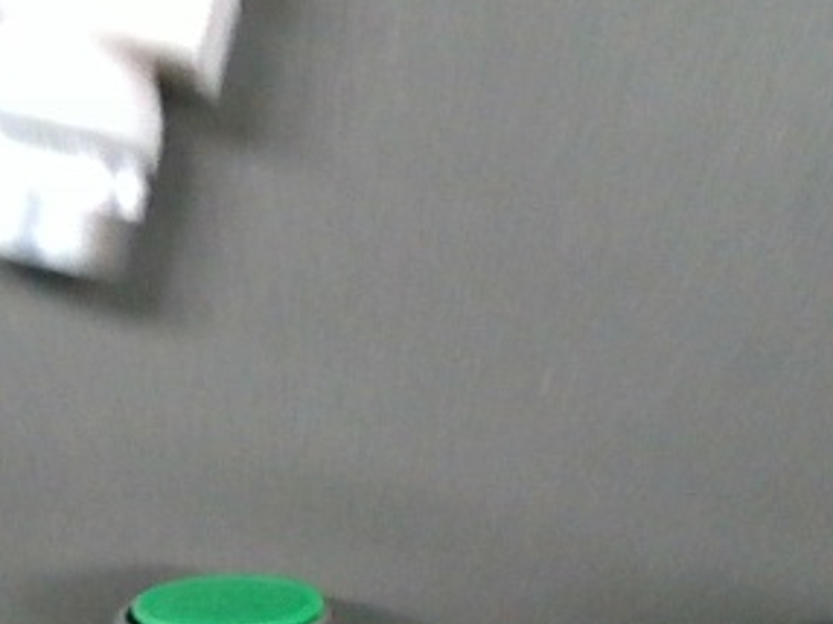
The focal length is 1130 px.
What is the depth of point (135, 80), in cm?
14.4
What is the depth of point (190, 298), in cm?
16.9
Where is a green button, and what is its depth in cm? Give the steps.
Position in the image: (205, 607)
Edge pixels: (132, 607), (324, 607)
Size in pixels = 324 - 132 = 192 px
Physical size ≈ 2.5 cm
Distance = focal length × physical size / size in pixels = 1130 × 2.5 / 192 = 14.7 cm
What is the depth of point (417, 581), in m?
0.174
